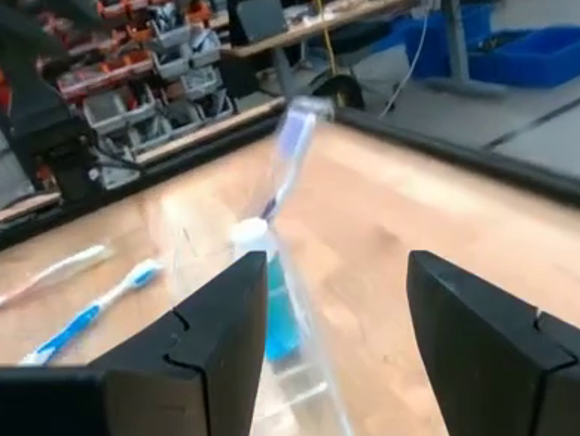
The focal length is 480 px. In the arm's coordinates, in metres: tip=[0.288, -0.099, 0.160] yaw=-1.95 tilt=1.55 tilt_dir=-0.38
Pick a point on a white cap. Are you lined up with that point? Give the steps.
White cap: pixel (250, 235)
Where the gripper would land if lowered straight down: below the image
Offset right in the image ~ -0.055 m
Offset up in the image ~ 0.162 m
Image right, in the arm's axes = (cos(yaw), sin(yaw)) = (cos(-1.95), sin(-1.95)) = (-0.370, -0.929)
Image up, in the arm's axes = (-sin(yaw), cos(yaw)) = (0.929, -0.370)
Move = offset right * image right + offset up * image up = -0.055 * (-0.370, -0.929) + 0.162 * (0.929, -0.370) = (0.171, -0.009) m
New position = tip + move = (0.288, -0.099) + (0.171, -0.009) = (0.459, -0.108) m
Distance to move = sqrt(0.171**2 + (-0.009)**2) = 0.171 m
Lined up (within 0.02 m)? 0.171 >= 0.02, so no
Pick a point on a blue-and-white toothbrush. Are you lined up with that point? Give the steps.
Blue-and-white toothbrush: pixel (147, 268)
Where the gripper would land if lowered straight down: below the image
Offset right in the image ~ -0.192 m
Offset up in the image ~ 0.299 m
Image right, in the arm's axes = (cos(yaw), sin(yaw)) = (cos(-1.95), sin(-1.95)) = (-0.370, -0.929)
Image up, in the arm's axes = (-sin(yaw), cos(yaw)) = (0.929, -0.370)
Move = offset right * image right + offset up * image up = -0.192 * (-0.370, -0.929) + 0.299 * (0.929, -0.370) = (0.349, 0.068) m
New position = tip + move = (0.288, -0.099) + (0.349, 0.068) = (0.637, -0.031) m
Distance to move = sqrt(0.349**2 + 0.068**2) = 0.356 m
Lined up (within 0.02 m)? 0.356 >= 0.02, so no
